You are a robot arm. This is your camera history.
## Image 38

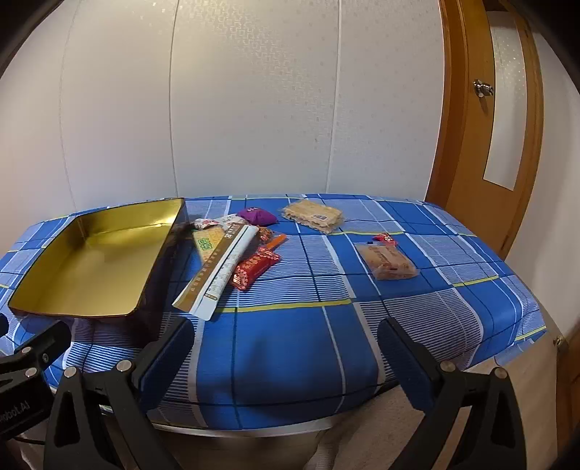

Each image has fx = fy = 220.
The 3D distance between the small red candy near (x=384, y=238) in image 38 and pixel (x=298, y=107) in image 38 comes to 35.9 cm.
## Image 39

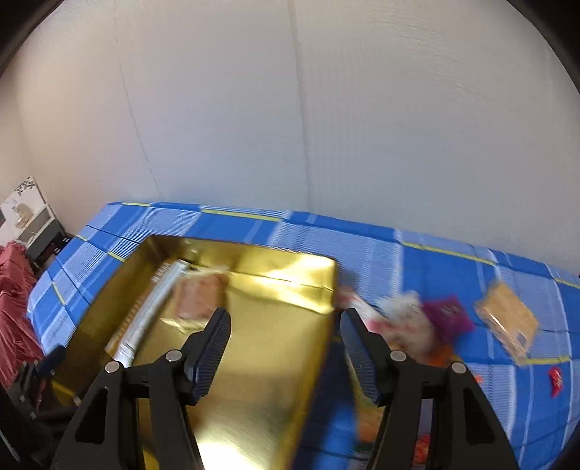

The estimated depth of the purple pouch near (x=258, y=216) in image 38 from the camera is 37.5 cm.
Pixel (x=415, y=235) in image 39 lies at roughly 29.7 cm from the camera.
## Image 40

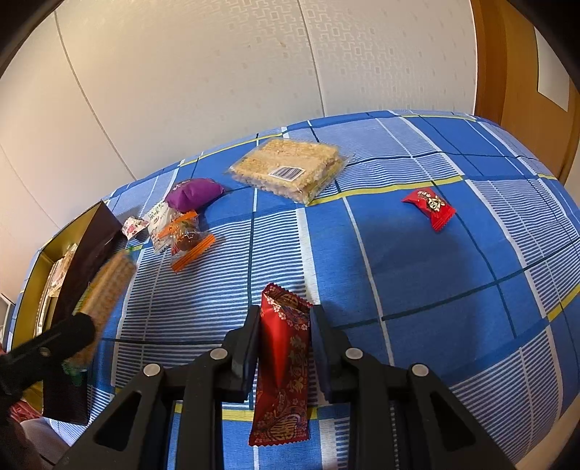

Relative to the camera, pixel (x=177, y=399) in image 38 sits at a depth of 14.9 cm.
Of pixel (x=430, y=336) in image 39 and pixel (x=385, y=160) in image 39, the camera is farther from pixel (x=385, y=160) in image 39.
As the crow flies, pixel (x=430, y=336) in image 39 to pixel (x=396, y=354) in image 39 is 14.3 cm.
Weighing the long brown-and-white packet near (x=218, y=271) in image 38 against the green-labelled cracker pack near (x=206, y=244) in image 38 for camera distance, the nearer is the long brown-and-white packet.
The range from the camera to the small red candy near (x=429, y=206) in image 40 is 14.3 cm.
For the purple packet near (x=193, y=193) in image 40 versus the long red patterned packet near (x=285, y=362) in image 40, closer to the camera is the long red patterned packet.
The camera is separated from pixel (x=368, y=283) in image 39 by 25.2 cm.
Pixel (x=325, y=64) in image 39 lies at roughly 21.3 cm from the camera.
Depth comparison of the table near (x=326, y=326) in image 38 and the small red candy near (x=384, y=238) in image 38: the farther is the small red candy.
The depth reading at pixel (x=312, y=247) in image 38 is 34.8 cm.
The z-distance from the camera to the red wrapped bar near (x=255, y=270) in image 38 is 28.0 cm.
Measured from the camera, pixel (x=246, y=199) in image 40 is 21.3 cm away.
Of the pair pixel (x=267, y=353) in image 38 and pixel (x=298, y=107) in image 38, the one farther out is pixel (x=298, y=107) in image 38.
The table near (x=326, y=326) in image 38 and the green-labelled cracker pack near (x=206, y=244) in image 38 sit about 20.0 cm from each other.
